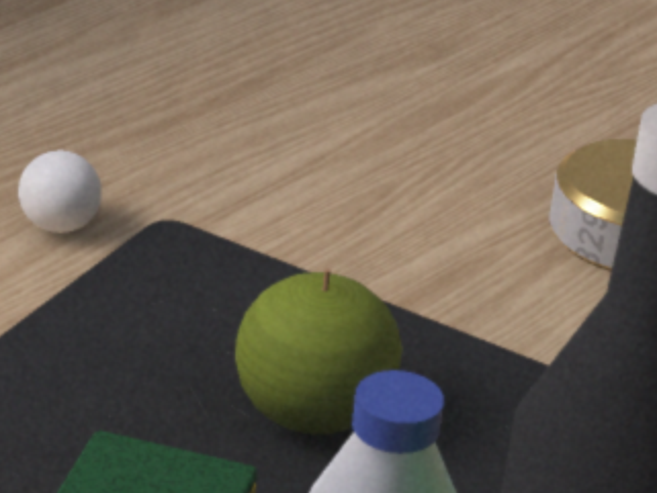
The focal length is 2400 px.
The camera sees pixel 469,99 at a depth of 133.3 cm.
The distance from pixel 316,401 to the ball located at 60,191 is 20.3 cm.
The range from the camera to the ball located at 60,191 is 115.5 cm.
